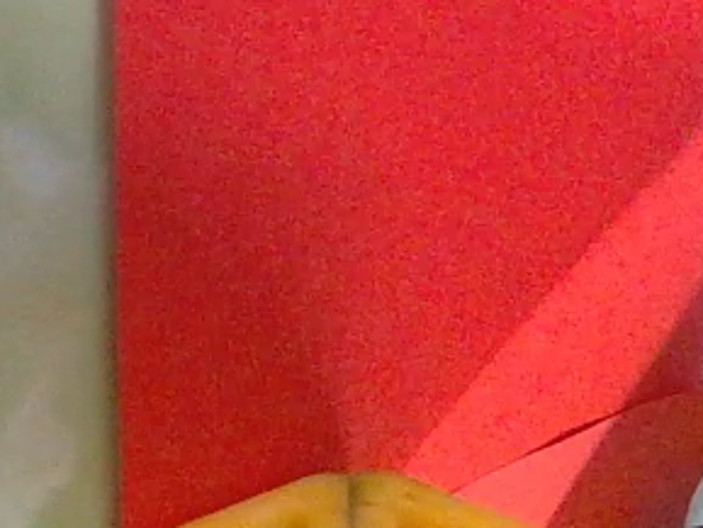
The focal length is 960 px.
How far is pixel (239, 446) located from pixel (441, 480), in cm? 3.2 cm
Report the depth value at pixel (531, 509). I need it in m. 0.126 m
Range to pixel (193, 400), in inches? 3.2 in
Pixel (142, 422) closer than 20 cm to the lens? Yes
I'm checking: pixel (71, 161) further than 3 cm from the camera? Yes
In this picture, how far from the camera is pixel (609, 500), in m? 0.141 m
